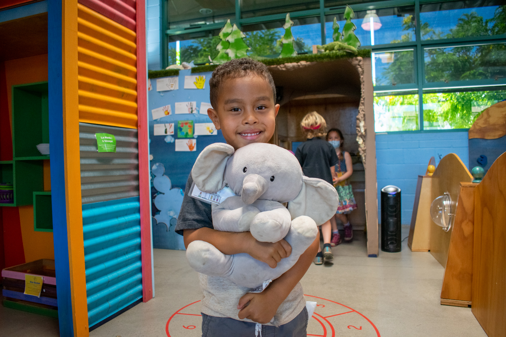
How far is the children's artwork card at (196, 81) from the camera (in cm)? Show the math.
Endpoints: (184, 82), (205, 82)
Actual span ≈ 23.8 cm
Apparent span = 205 − 184 = 21 px
Focal length ≈ 320 px
Distance = focal length × actual span ÷ apparent span = 320 × 23.8 ÷ 21 = 362.7 cm
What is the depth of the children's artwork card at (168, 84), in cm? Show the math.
Endpoints: (156, 85), (178, 83)
Actual span ≈ 25.7 cm
Apparent span = √((178 − 156)² + (85 − 83)²) = 22 px
Distance = focal length × actual span ÷ apparent span = 320 × 25.7 ÷ 22 = 373.8 cm
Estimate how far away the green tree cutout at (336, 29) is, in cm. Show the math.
Endpoints: (334, 16), (335, 41)
Actual span ≈ 28.7 cm
Apparent span = √((335 − 334)² + (41 − 16)²) = 25 px
Distance = focal length × actual span ÷ apparent span = 320 × 28.7 ÷ 25 = 367.4 cm
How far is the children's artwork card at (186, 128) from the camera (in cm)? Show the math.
Endpoints: (185, 120), (185, 138)
Actual span ≈ 20.5 cm
Apparent span = 138 − 120 = 18 px
Distance = focal length × actual span ÷ apparent span = 320 × 20.5 ÷ 18 = 364.4 cm
